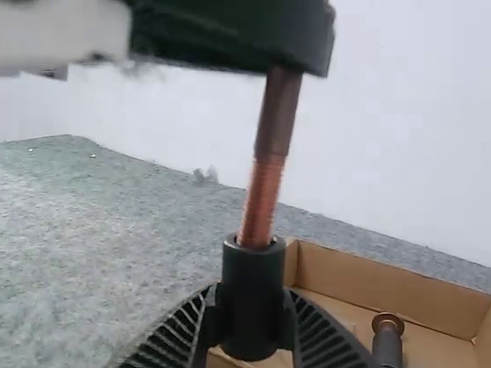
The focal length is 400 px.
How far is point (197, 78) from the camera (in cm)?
47.7
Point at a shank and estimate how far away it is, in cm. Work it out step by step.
Position in the image: (267, 168)
Edges: (252, 248), (286, 69)
Apparent size = sqrt((286 - 252)^2 + (248 - 69)^2) = 182 px
Actual size ≈ 4.8 cm
Distance = focal length * actual size / apparent size = 400 * 4.8 / 182 = 10.5 cm
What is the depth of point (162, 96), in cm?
51.0
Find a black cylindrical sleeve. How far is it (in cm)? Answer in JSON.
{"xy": [252, 284], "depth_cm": 11.1}
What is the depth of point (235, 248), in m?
0.11
